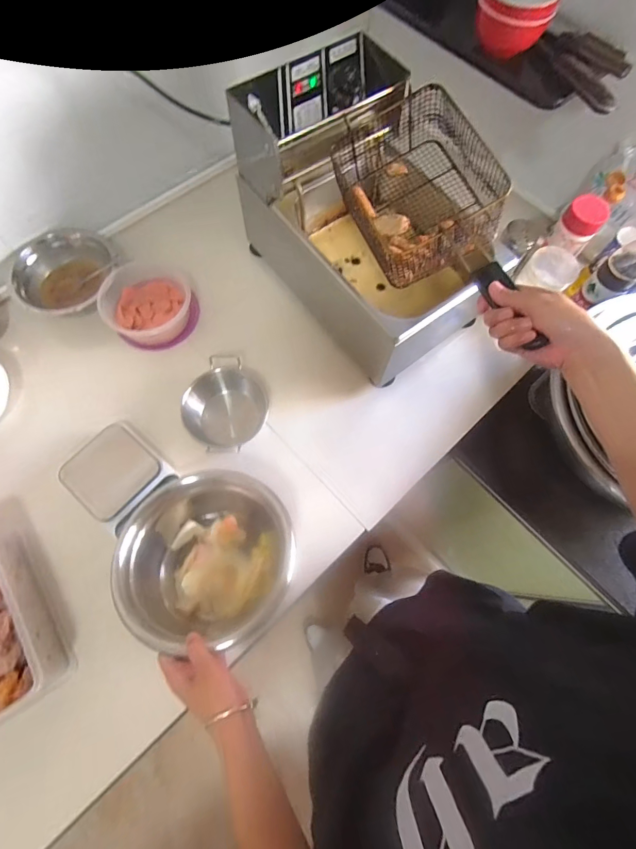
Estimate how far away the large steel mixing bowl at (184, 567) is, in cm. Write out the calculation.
Edge pixels: (217, 470), (217, 650)
Real size ≈ 24.6 cm
Size in the image = 650 - 470 = 180 px
Focal length ≈ 400 px
Distance from the camera = focal length · real size / size in the image = 400 · 24.6 / 180 = 54.7 cm
